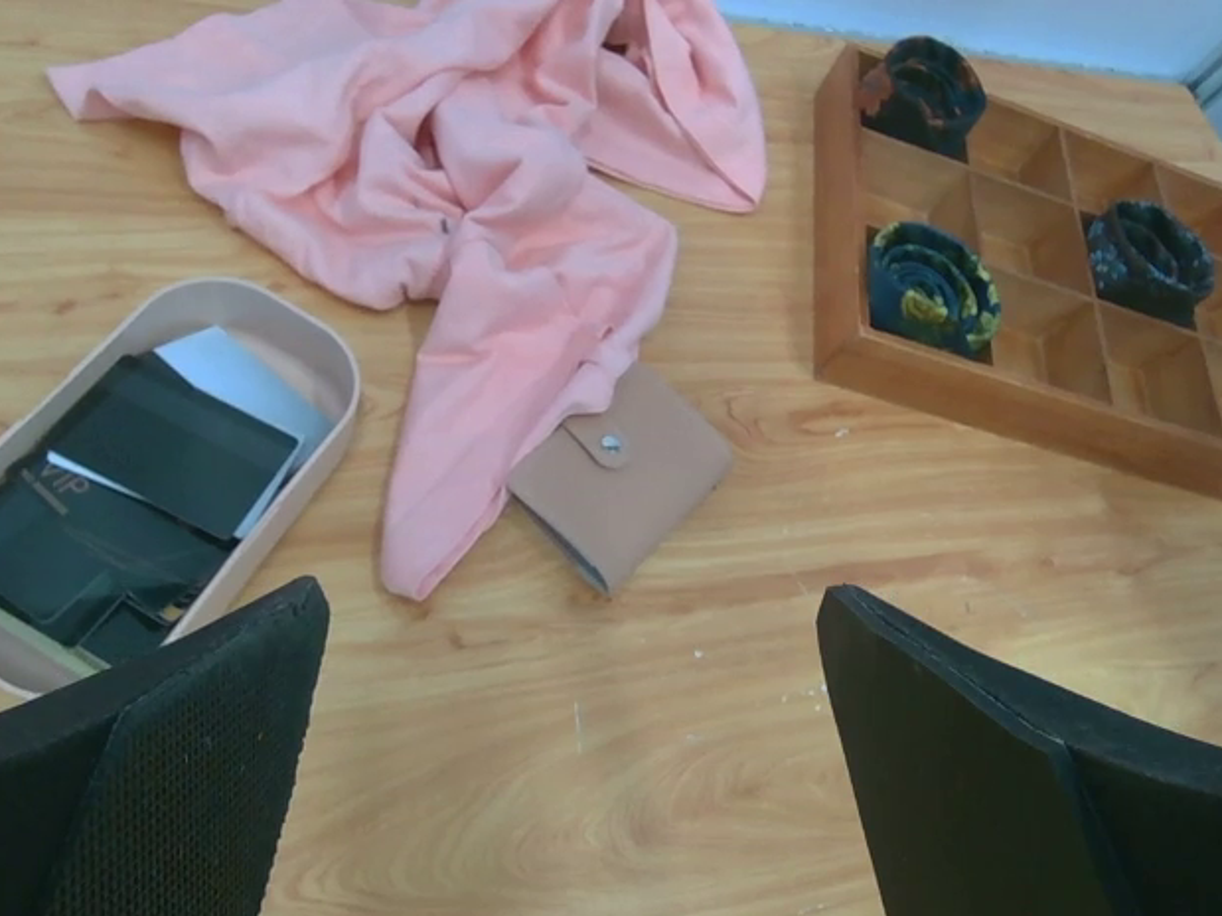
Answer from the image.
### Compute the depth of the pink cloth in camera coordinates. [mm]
452 millimetres

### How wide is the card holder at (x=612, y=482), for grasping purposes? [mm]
74 millimetres

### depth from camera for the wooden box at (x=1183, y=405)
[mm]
556 millimetres

